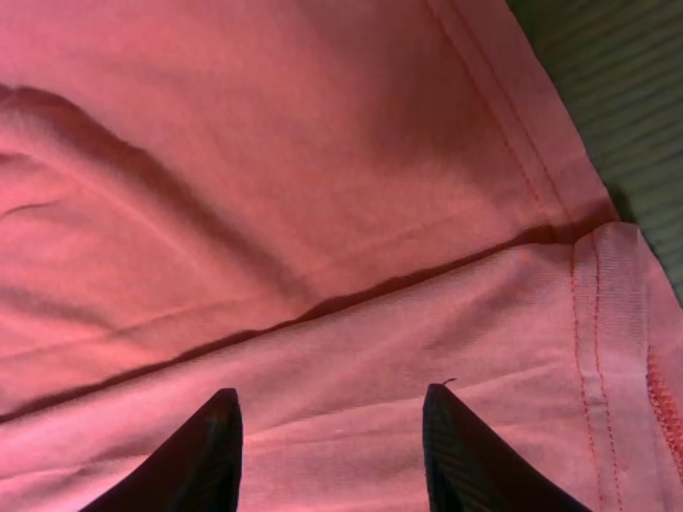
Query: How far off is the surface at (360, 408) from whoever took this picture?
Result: 6.9 inches
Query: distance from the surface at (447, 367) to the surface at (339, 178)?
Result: 3.0 inches
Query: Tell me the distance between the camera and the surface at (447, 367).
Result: 6.4 inches
